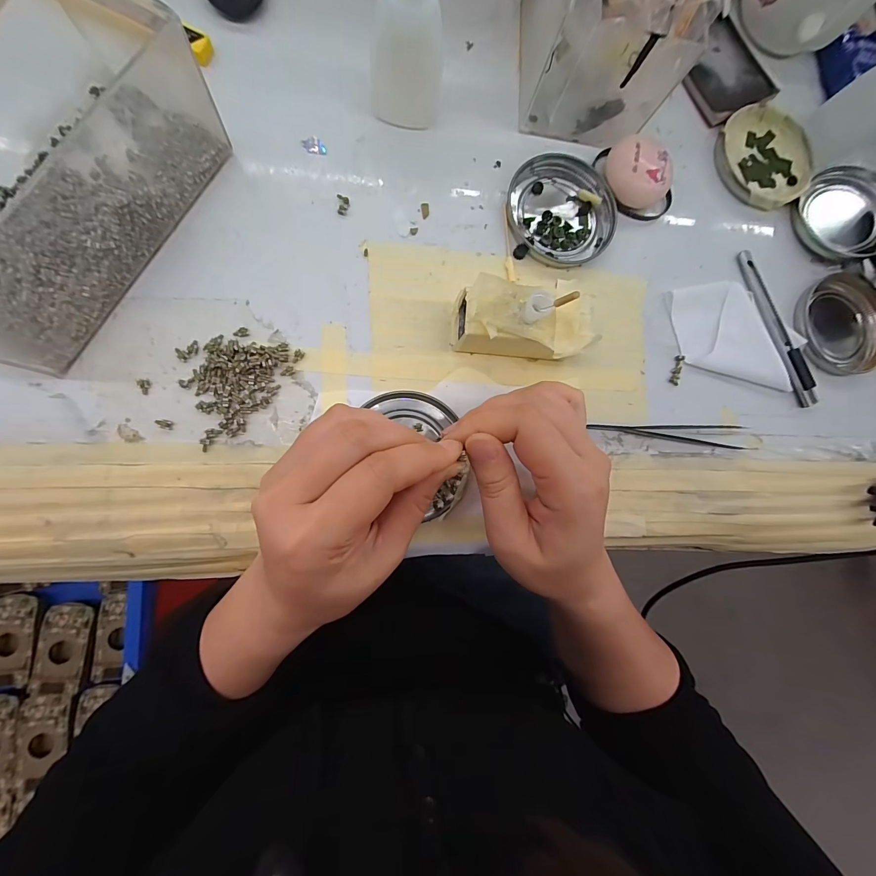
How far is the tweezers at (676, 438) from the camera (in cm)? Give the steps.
Opposite edges: (587, 427), (740, 429)
Physical size across the line of sight ≈ 11.0 cm
Size in pixels = √((740 - 587)² + (429 - 427)²) = 153 px
Focal length ≈ 370 px
Depth = focal length · physical size / size in pixels = 370 · 11.0 / 153 = 26.6 cm
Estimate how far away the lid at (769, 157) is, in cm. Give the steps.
Opposite edges: (763, 103), (763, 210)
Physical size across the line of sight ≈ 8.5 cm
Size in pixels = 210 - 103 = 107 px
Depth = focal length · physical size / size in pixels = 370 · 8.5 / 107 = 29.4 cm
